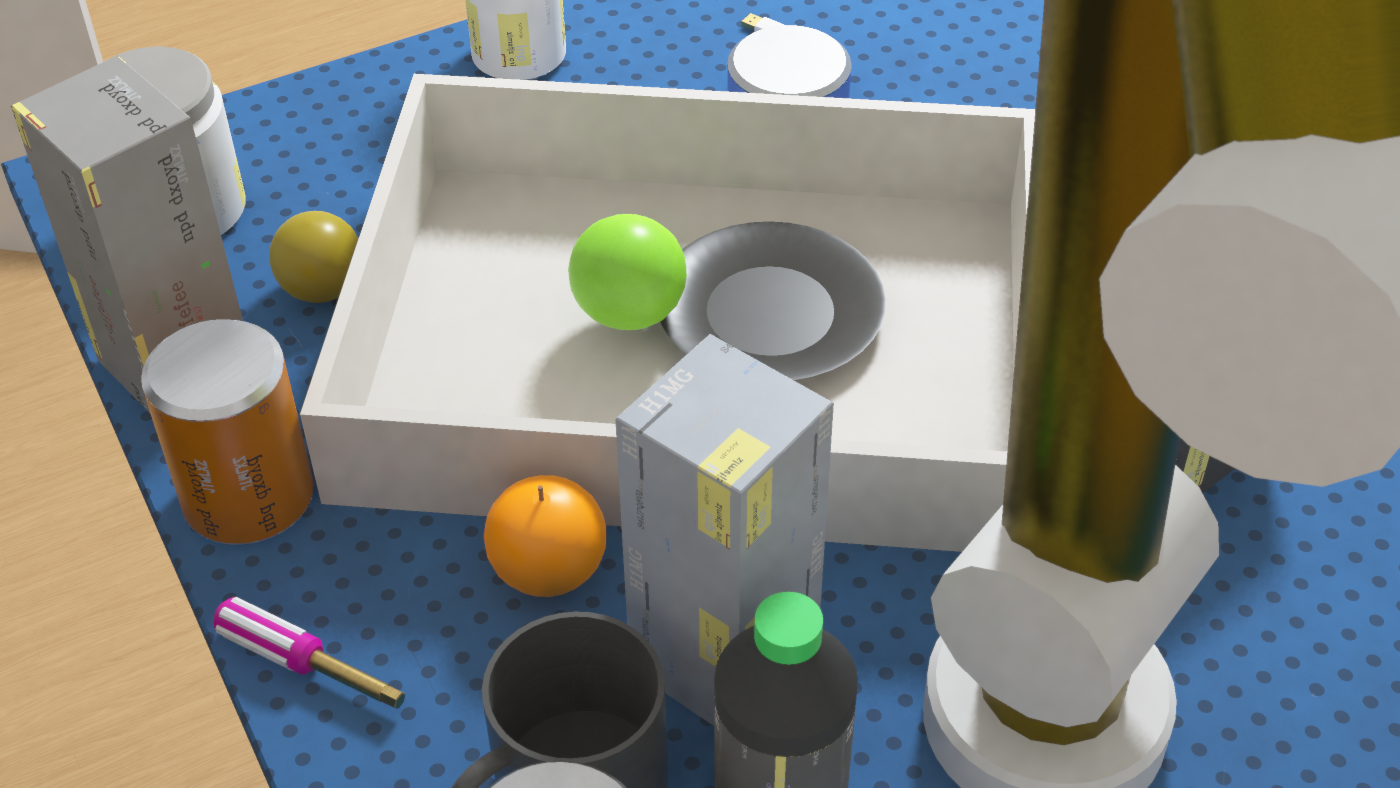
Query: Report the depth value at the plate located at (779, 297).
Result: 117.3 cm
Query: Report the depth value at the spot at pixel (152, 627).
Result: 211.1 cm
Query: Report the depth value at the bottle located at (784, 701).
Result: 83.8 cm
